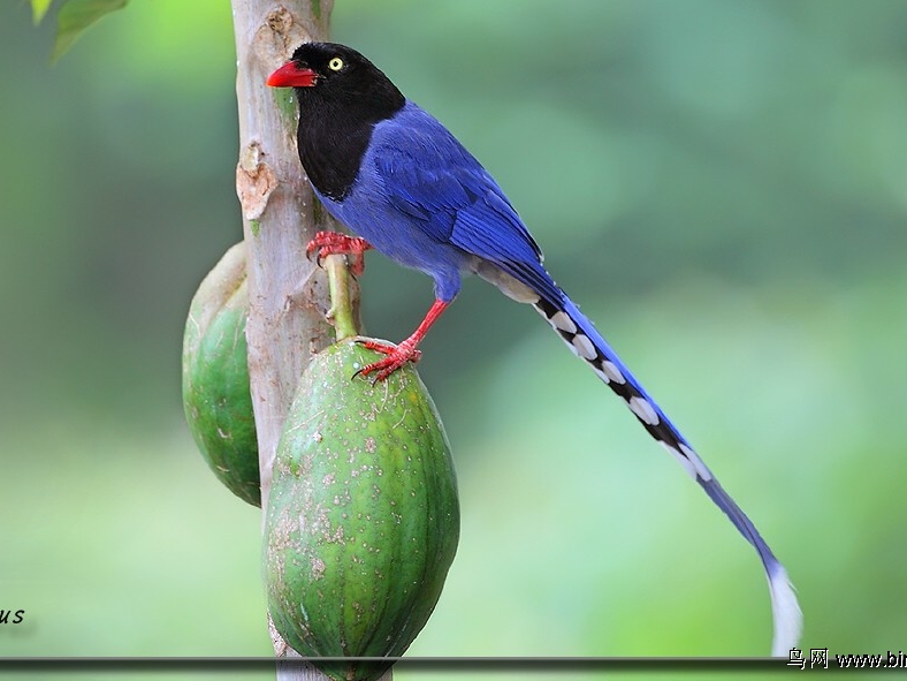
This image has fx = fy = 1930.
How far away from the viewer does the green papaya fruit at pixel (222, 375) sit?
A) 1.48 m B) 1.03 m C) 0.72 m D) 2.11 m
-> A)
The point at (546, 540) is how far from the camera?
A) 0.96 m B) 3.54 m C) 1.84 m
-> C)
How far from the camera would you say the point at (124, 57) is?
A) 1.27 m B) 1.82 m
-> B)
